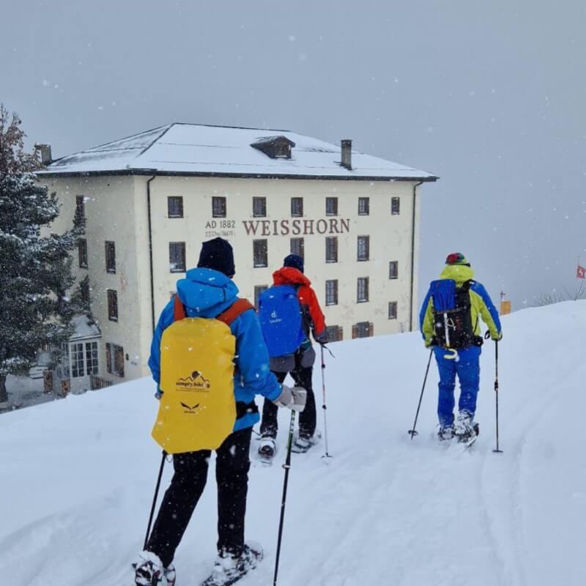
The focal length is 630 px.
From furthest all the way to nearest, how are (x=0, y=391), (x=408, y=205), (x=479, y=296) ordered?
(x=408, y=205) > (x=0, y=391) > (x=479, y=296)

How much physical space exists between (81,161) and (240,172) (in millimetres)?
8474

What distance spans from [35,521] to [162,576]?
1.01 meters

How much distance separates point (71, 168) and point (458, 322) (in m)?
27.1

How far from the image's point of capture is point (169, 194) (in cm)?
2630

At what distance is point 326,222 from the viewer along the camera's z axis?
31031 millimetres

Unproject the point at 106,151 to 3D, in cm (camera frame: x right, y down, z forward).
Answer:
(-884, -672, 3002)

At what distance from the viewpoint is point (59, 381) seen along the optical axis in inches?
1065

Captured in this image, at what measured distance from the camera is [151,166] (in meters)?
25.1

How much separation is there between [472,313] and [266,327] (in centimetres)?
179

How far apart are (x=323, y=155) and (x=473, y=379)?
91.9 ft

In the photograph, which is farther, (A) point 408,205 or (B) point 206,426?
(A) point 408,205

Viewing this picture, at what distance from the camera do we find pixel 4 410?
22.3 metres

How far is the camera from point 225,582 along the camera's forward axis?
3.27 m

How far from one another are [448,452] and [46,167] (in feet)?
97.7

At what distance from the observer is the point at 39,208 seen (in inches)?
906

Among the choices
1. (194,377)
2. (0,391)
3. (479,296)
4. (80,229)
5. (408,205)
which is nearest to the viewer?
(194,377)

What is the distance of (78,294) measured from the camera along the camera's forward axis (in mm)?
25719

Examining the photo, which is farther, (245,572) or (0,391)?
(0,391)

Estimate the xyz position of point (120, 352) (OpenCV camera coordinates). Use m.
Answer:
(-7.51, 2.60, 27.56)

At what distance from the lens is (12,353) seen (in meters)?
21.8

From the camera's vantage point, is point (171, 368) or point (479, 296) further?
point (479, 296)

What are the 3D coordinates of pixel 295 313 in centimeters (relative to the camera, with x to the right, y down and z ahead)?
(2, 16, 517)
